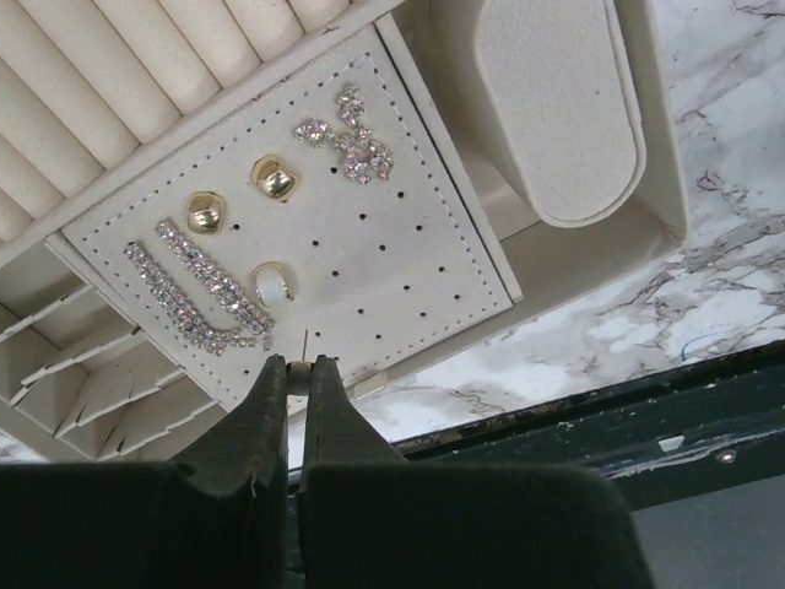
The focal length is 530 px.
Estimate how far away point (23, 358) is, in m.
0.20
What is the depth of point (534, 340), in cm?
29.1
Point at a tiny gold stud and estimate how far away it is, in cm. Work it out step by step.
Position in the image: (207, 203)
Edges: (206, 192), (206, 233)
Span in the image = 233 − 192 = 41 px
Actual span ≈ 1.1 cm
Depth = focal length × actual span ÷ span in the image = 530 × 1.1 ÷ 41 = 14.2 cm
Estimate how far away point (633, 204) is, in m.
0.17
